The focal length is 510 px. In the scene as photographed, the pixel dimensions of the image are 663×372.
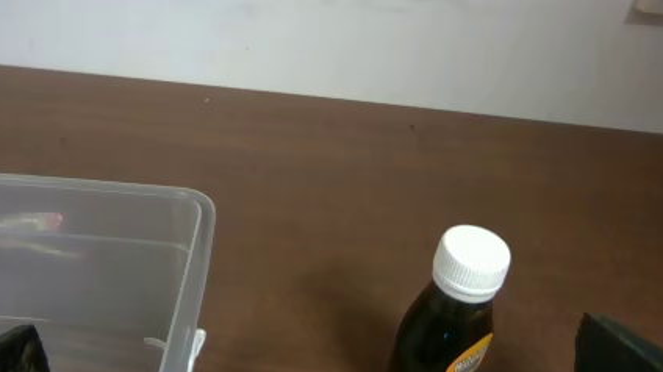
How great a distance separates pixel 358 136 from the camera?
0.544 metres

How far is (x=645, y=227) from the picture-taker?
46.7cm

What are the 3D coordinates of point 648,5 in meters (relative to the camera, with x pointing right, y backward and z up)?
(0.339, -0.565, 0.195)

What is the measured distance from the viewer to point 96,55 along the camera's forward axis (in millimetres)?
589

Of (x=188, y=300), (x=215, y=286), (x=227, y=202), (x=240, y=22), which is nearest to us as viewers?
(x=188, y=300)

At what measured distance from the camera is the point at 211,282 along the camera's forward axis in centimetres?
33.8

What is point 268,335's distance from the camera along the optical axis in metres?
0.309

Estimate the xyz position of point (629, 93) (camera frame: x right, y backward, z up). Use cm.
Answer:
(35.2, -62.7, 11.1)

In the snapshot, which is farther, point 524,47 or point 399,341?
point 524,47

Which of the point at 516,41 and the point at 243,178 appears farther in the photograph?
the point at 516,41

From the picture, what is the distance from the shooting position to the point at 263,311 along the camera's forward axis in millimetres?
324

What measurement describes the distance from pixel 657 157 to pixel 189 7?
0.553 metres

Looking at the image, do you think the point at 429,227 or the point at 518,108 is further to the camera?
the point at 518,108

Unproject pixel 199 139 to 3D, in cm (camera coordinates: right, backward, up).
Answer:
(-13.2, -49.5, 4.6)

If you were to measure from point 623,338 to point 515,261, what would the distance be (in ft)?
1.097

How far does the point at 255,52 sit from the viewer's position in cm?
59.3

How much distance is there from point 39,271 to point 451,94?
19.56 inches

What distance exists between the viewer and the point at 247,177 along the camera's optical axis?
0.452 m

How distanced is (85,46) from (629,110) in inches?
26.13

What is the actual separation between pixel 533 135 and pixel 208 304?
43.8cm

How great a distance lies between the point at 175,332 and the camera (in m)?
0.178

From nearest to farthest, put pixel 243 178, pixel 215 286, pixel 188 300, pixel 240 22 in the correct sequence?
1. pixel 188 300
2. pixel 215 286
3. pixel 243 178
4. pixel 240 22

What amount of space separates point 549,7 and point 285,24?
29.4 cm
